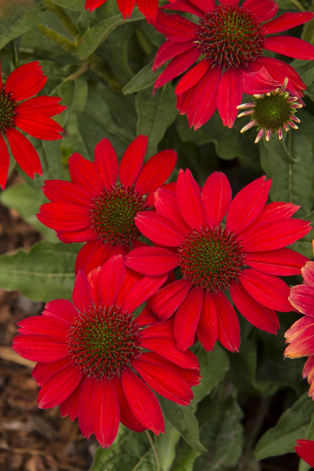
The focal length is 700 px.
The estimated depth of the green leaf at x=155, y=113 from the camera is 0.356 meters.
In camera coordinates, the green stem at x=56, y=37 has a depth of 0.349 meters.
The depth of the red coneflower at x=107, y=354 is 0.288 meters.
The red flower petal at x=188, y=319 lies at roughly 0.286 meters from the camera.
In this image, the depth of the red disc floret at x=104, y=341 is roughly 0.289 meters.
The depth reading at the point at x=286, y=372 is 0.412 meters.
